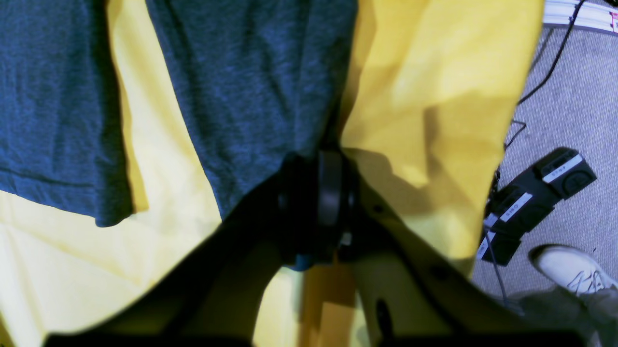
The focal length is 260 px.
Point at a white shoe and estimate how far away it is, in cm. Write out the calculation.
Pixel: (570, 269)
Edge pixels: (567, 289), (586, 253)
Apparent size = √((586 - 567)² + (289 - 253)²) = 41 px
True size ≈ 11.2 cm
Distance from the camera = focal length × true size / apparent size = 260 × 11.2 / 41 = 71.0 cm
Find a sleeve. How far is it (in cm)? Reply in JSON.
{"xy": [251, 97], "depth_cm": 12.0}
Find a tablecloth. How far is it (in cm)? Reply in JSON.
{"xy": [424, 97], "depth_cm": 9.6}
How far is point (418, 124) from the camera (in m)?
0.099
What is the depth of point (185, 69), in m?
0.124
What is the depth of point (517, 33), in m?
0.082
